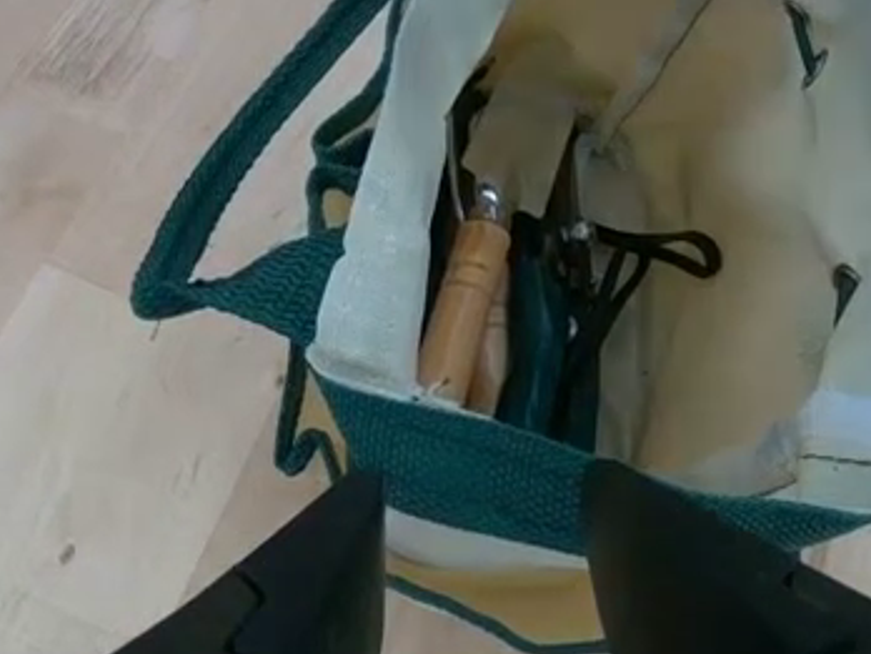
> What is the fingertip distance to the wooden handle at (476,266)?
6in.
